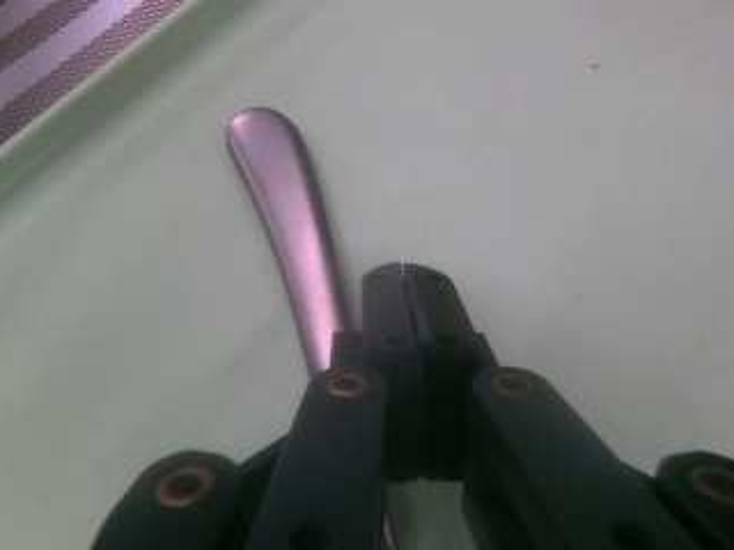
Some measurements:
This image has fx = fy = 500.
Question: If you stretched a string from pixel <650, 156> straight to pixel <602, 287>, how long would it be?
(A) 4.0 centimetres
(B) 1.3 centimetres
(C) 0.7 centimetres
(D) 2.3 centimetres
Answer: A

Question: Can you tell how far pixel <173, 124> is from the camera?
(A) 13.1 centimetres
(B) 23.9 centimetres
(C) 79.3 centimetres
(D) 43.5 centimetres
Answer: A

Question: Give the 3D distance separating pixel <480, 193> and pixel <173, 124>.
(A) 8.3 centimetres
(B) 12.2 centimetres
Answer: A

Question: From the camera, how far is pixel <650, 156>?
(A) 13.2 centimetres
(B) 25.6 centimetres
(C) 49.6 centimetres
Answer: A

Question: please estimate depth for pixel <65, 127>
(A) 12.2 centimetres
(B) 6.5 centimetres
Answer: A

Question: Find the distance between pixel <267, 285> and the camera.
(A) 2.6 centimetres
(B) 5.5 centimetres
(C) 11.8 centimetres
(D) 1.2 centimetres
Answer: C

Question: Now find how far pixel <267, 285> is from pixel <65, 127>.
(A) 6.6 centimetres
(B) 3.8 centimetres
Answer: A

